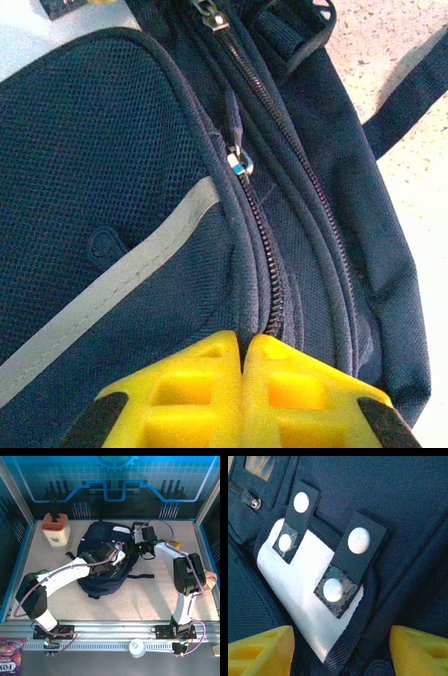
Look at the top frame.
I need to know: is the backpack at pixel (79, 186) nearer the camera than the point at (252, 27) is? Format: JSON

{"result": true}

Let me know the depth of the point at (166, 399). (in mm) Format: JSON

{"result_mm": 72}

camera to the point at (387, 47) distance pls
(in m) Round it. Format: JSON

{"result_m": 0.23}

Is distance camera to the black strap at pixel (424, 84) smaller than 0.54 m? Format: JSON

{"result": true}

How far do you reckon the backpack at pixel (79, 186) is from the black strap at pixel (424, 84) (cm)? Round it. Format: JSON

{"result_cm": 22}

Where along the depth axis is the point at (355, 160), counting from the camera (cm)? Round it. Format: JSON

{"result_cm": 22}

